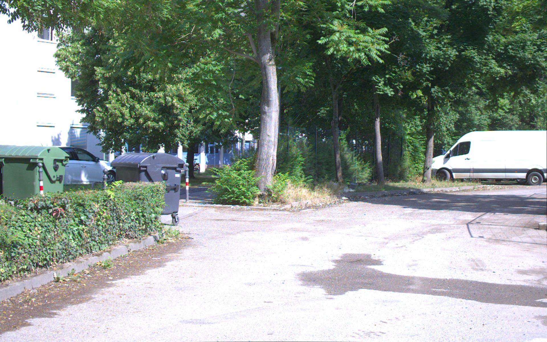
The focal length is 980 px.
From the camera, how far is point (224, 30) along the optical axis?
24.6 metres

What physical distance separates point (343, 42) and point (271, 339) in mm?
16436

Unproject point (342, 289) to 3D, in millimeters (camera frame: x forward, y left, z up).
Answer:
(11969, -861, -1488)

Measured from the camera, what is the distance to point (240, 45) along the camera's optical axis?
87.0 feet

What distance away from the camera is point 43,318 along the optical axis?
9017 millimetres

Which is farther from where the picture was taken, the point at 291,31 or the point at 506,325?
the point at 291,31

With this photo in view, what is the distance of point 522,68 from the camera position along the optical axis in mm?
36603

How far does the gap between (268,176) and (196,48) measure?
4347 millimetres

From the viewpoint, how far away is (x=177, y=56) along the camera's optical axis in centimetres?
2524

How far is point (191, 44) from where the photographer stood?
86.3 feet

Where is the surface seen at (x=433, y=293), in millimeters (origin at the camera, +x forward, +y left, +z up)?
(11861, -1965, -1524)

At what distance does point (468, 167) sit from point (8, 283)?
132 ft

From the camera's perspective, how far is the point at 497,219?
82.0ft

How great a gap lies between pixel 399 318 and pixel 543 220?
1560cm

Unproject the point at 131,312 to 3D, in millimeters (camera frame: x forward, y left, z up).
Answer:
(9673, 1387, -1430)

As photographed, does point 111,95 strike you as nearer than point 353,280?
No

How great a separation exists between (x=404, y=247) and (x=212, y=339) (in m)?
9.73

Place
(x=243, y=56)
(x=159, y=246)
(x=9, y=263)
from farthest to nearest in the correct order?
(x=243, y=56)
(x=159, y=246)
(x=9, y=263)

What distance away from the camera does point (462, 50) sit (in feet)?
115

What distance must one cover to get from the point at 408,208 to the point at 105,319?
65.6 feet

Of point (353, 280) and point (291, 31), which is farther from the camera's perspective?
point (291, 31)

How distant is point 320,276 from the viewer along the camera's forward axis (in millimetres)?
13147

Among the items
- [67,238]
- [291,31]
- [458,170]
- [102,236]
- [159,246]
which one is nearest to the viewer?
[67,238]
